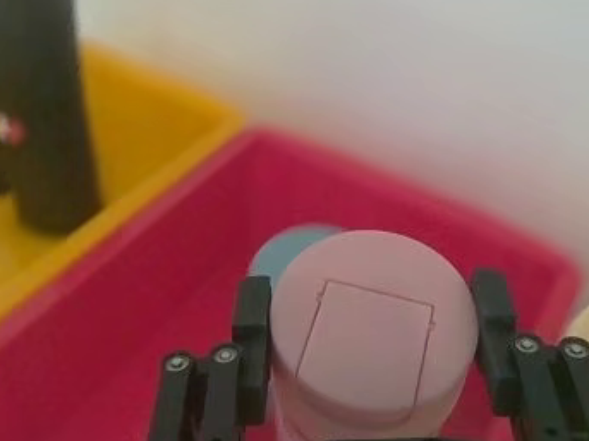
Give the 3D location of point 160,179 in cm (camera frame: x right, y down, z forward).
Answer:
(-6.0, -1.9, 30.9)

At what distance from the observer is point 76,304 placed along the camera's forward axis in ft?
0.884

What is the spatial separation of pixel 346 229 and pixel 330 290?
169 mm

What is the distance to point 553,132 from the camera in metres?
0.302

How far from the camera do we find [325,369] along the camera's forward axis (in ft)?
0.495

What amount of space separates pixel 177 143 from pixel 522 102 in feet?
0.595

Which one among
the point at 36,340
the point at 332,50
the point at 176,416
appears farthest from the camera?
the point at 332,50

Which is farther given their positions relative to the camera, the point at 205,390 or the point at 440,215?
the point at 440,215

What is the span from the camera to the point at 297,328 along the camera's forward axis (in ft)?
0.520

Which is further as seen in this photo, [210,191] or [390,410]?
[210,191]

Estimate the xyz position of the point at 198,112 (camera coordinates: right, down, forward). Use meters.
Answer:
(-0.049, -0.056, 0.351)

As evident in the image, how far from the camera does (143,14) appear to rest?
405 mm

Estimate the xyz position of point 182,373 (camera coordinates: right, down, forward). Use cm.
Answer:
(-2.4, 3.3, 15.0)

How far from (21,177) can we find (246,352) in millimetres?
232

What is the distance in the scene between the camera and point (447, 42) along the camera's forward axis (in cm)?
30.4

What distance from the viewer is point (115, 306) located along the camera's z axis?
0.291 meters

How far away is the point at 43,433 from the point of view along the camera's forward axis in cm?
28.4

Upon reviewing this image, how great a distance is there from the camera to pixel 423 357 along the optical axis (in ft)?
0.494

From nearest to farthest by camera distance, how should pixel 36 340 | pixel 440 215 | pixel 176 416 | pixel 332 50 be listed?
pixel 176 416 → pixel 36 340 → pixel 440 215 → pixel 332 50

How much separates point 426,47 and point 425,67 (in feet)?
0.035

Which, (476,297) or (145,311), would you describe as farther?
(145,311)

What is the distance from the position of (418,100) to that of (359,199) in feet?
0.201

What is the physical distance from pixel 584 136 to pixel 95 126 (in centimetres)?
26.8
